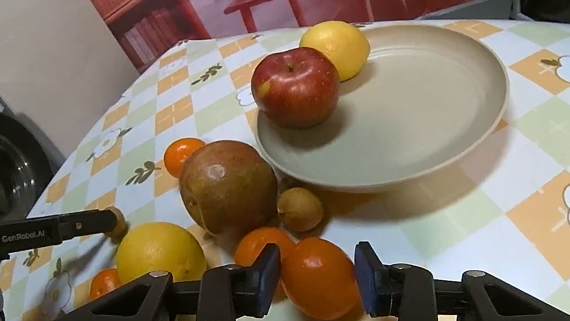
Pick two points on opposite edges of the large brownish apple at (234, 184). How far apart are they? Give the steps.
Actual size: about 6.0 cm
Opposite edges: (187, 210), (270, 165)
Size in pixels = sqrt((270 - 187)^2 + (210 - 165)^2) = 94 px
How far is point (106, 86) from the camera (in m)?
1.06
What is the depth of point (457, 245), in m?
0.17
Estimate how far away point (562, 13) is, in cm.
88.6
